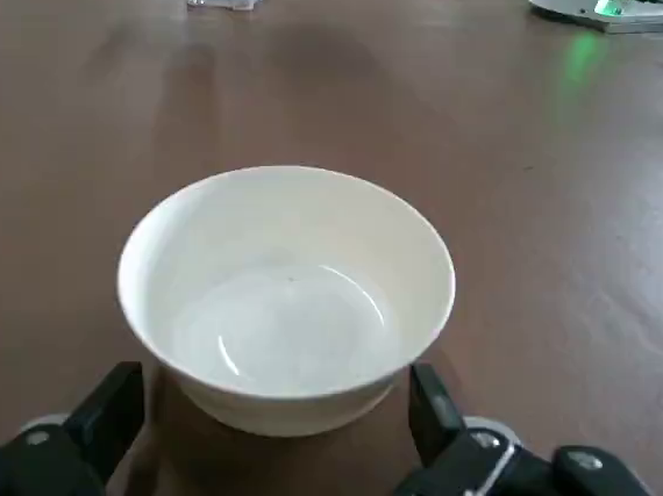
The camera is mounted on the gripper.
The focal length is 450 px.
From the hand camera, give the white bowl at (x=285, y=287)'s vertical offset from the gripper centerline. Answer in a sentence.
Viewed through the wrist-mounted camera, the white bowl at (x=285, y=287) is displaced vertically from the gripper's boresight by 1.4cm up.
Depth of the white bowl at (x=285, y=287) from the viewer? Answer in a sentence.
The distance from the camera to the white bowl at (x=285, y=287) comes out to 21.0cm.
